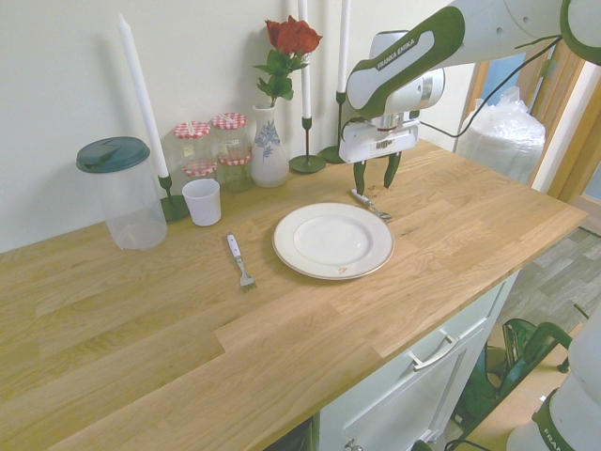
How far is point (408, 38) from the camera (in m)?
0.528
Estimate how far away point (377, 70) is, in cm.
59.4
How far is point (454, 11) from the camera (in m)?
0.468
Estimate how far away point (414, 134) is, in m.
0.849
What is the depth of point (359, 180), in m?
0.857
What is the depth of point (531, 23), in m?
0.419
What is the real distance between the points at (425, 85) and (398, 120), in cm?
13.6
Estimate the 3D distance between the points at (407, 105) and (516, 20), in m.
0.237
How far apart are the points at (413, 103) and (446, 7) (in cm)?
19.1
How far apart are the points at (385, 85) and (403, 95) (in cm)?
6.4
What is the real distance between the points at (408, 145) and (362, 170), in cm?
12.3
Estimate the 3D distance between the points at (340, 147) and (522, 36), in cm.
41.0
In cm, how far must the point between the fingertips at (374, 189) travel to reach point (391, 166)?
6.7
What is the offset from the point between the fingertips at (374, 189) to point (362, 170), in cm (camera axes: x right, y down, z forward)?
-3.9, -3.7, -6.4
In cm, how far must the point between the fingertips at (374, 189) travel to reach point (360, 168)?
9.4
